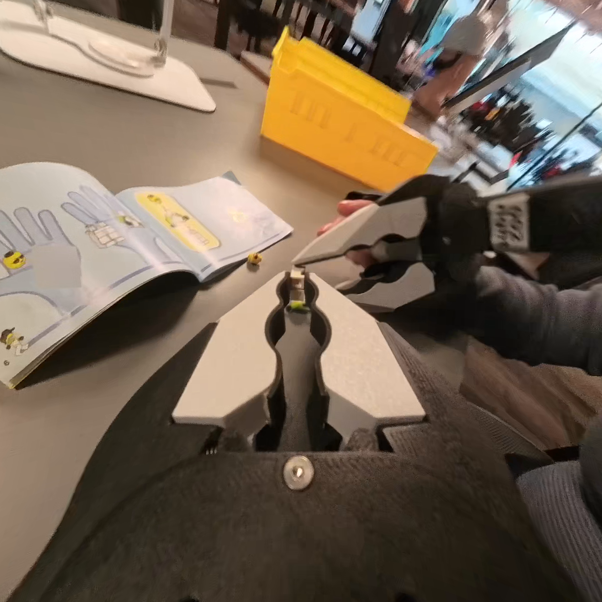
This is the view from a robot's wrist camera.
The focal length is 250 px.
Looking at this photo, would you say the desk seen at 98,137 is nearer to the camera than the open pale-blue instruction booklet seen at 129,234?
No.

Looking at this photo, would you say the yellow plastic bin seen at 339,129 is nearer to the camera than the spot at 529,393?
Yes.

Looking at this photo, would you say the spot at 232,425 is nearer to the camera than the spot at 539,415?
Yes.

